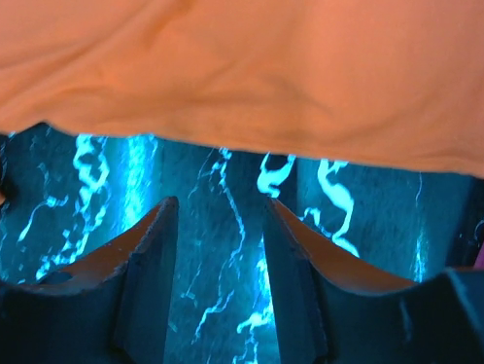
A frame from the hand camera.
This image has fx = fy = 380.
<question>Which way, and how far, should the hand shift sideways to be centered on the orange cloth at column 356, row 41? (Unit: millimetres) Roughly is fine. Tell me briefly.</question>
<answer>Estimate: 87mm right.</answer>
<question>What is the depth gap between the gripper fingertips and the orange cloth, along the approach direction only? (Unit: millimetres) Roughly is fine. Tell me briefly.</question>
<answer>129mm along the approach axis.</answer>
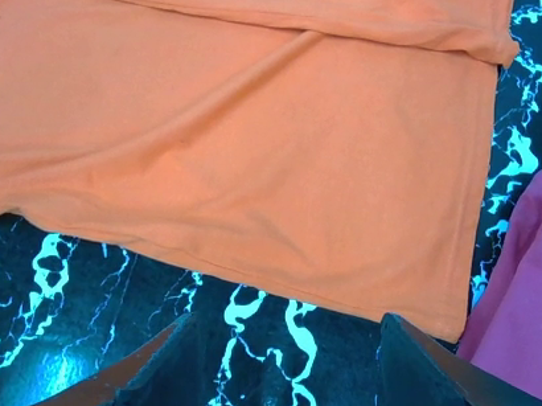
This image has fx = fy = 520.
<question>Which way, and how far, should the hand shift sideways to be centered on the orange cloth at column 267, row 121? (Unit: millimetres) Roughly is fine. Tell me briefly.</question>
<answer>Estimate: 17mm left.</answer>
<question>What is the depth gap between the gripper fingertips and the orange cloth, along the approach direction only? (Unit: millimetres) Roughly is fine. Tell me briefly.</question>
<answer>237mm along the approach axis.</answer>
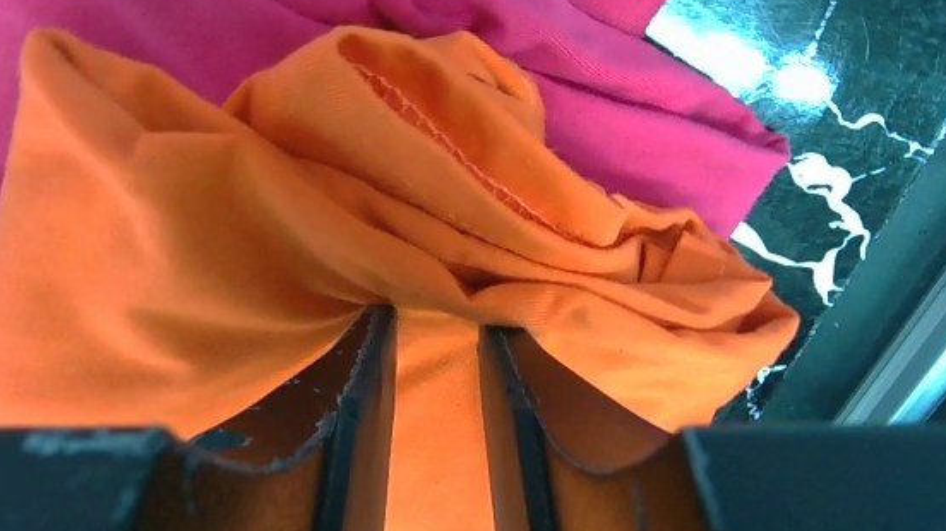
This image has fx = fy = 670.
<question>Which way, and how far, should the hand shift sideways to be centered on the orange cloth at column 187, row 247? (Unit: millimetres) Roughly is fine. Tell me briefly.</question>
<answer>Estimate: 49mm left.</answer>
